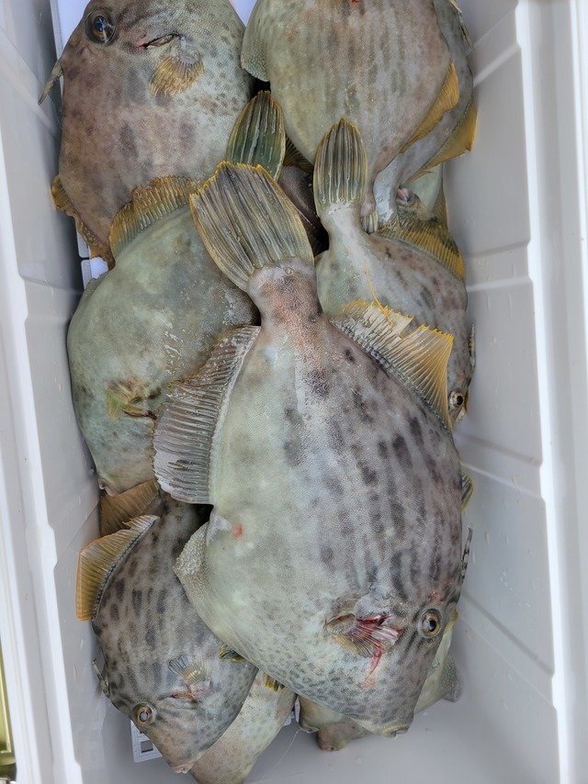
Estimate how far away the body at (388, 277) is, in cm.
44.6
